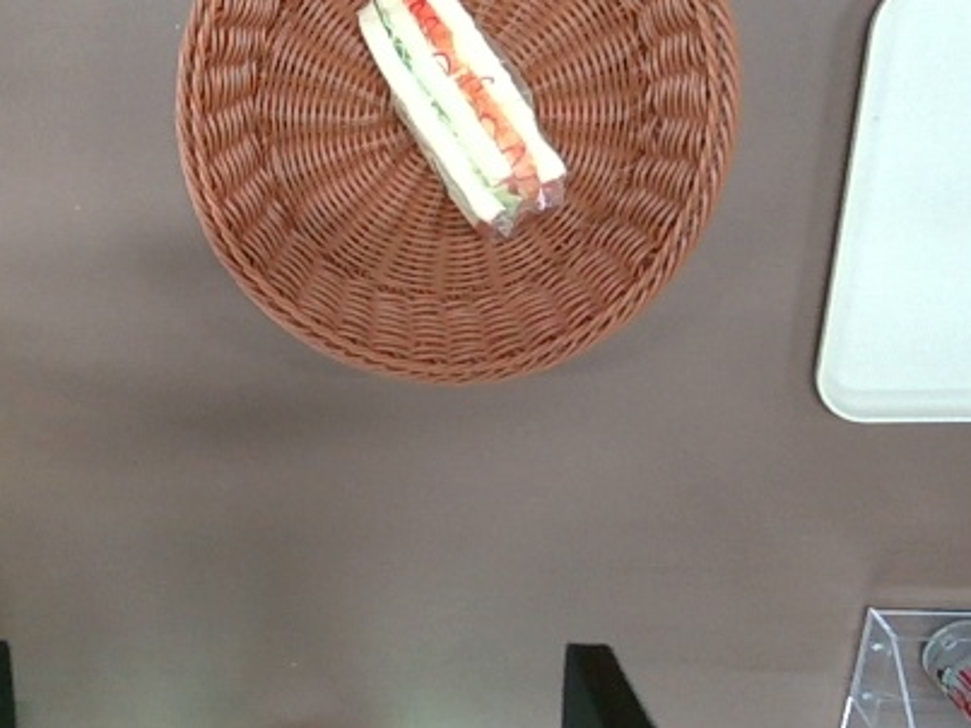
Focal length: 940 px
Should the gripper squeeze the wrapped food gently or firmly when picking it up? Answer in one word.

Gently

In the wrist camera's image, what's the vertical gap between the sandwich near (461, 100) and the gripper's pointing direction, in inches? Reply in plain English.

5 inches up relative to the gripper axis.

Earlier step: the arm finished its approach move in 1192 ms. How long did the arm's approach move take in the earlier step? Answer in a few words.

It took 1192 ms

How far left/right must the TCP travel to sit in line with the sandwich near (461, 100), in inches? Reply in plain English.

2 inches right, more or less.

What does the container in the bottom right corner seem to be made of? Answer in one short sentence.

It seems to be made of clear plastic.

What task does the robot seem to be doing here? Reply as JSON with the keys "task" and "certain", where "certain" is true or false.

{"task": "moving food items between containers", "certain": false}

